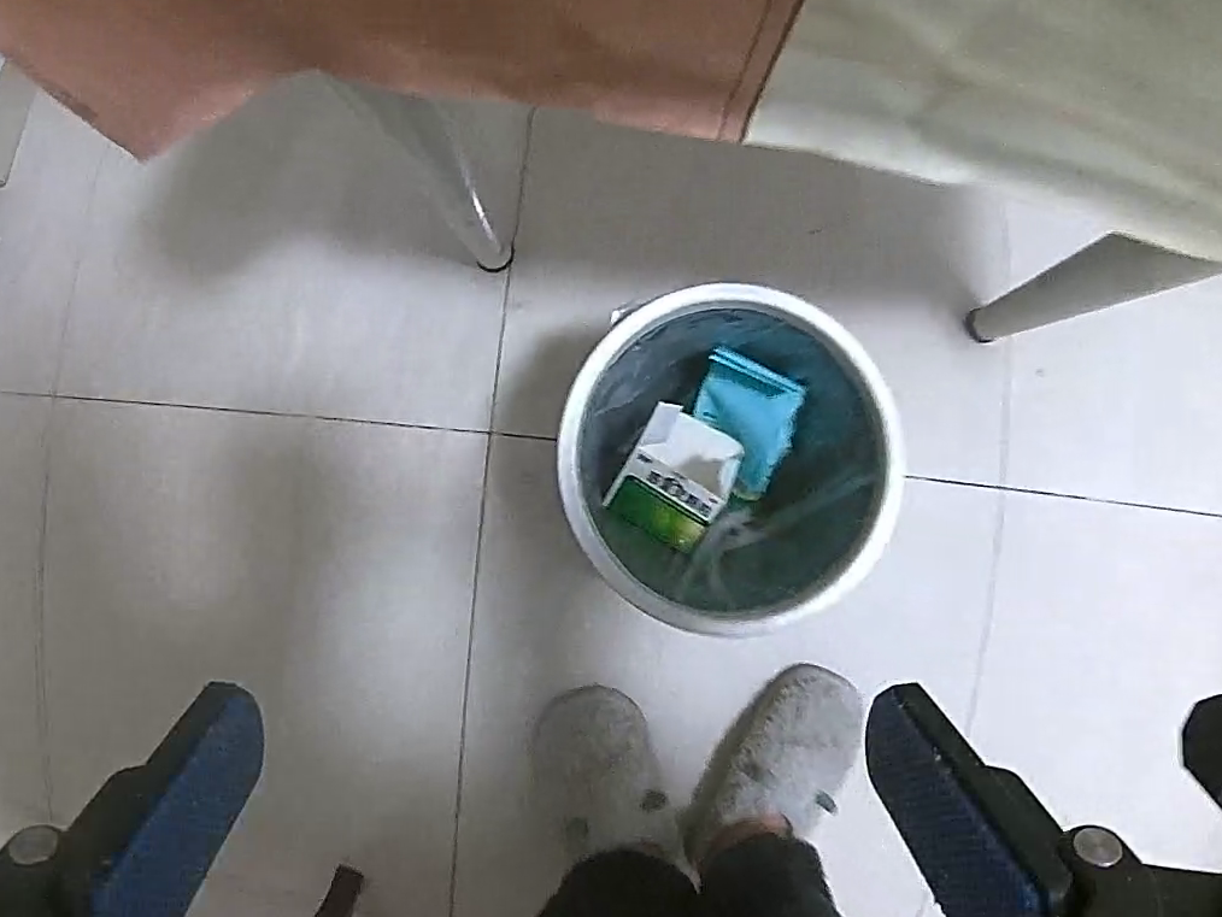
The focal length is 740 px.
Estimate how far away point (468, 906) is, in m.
0.747
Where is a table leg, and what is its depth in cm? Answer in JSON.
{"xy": [475, 205], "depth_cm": 56.8}
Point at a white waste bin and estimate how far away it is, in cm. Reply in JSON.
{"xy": [882, 500], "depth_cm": 48.6}
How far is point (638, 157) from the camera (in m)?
0.764
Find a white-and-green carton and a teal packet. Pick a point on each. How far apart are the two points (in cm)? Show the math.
White-and-green carton: at (671, 477), depth ≈ 58.9 cm
Teal packet: at (753, 409), depth ≈ 59.6 cm
Difference in the image plane ≈ 9.1 cm
Depth difference = 59.6 - 58.9 = 0.7 cm
Straight-line distance = √(difference in the image plane² + depth difference²) = √(9.1² + 0.7²) = 9.1 cm
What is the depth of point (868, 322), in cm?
74.6
